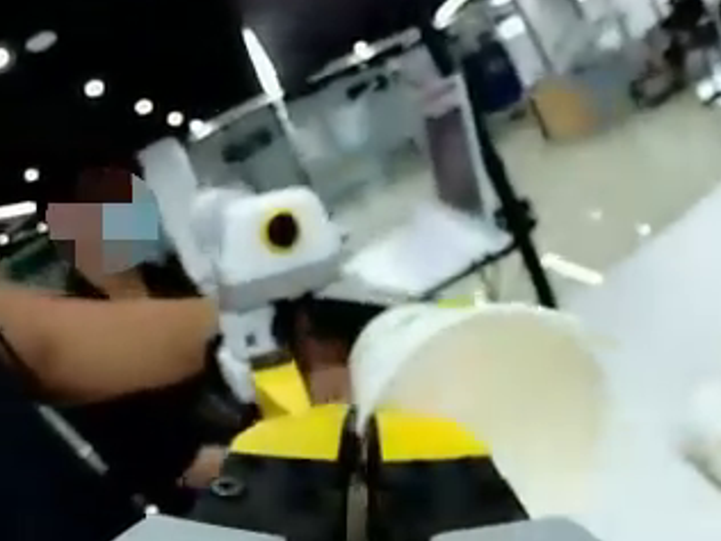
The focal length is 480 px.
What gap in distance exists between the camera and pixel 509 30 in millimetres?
5294

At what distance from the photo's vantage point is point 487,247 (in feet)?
2.257

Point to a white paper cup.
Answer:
(487, 382)

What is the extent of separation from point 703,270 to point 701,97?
5030 millimetres

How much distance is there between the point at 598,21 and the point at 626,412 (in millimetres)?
5680

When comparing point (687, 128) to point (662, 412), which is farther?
point (687, 128)

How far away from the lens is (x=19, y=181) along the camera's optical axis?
4.107 meters

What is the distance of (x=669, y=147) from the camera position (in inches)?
136.50

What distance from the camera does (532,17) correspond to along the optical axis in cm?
504.2

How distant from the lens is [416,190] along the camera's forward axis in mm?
6003

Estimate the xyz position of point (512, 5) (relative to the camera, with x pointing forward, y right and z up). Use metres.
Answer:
(5.135, 1.926, 3.214)

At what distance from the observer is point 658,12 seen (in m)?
4.109

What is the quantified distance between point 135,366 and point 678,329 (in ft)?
1.986

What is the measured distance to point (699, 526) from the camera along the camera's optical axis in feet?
0.914

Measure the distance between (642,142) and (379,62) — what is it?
11.561 ft

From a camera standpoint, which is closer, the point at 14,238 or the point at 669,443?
the point at 669,443

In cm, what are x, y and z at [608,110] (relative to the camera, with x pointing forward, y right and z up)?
(477.1, 284.2, 171.6)
